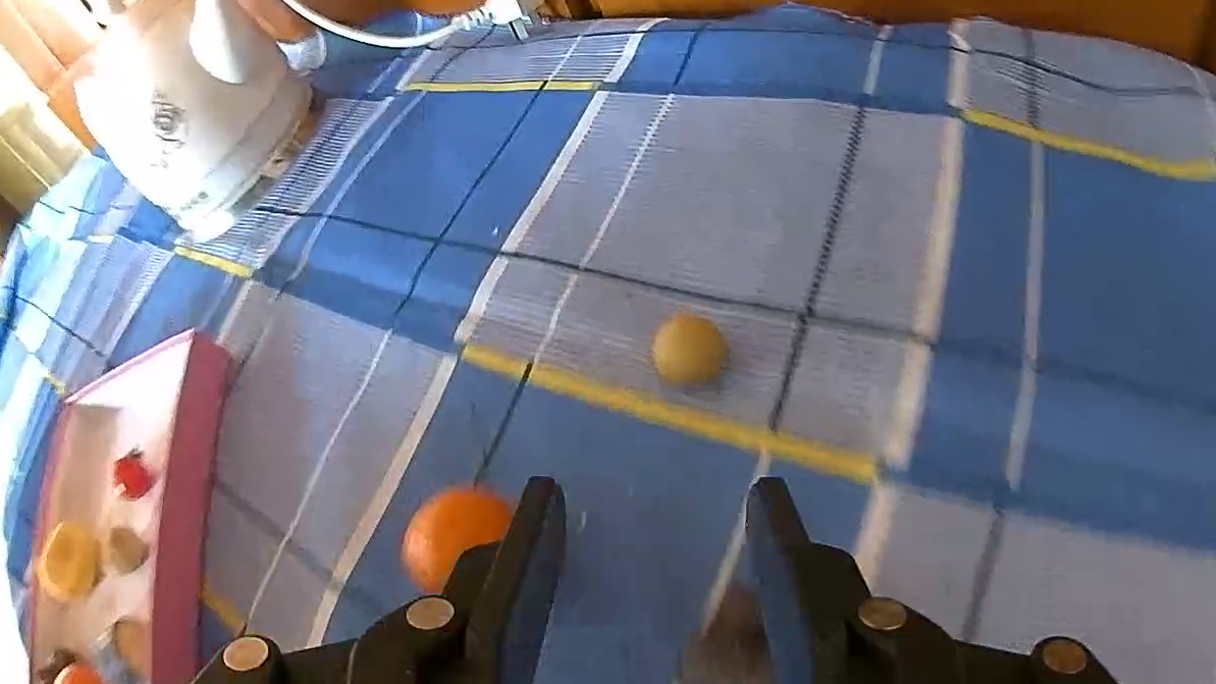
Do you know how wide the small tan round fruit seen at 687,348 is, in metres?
around 0.024 m

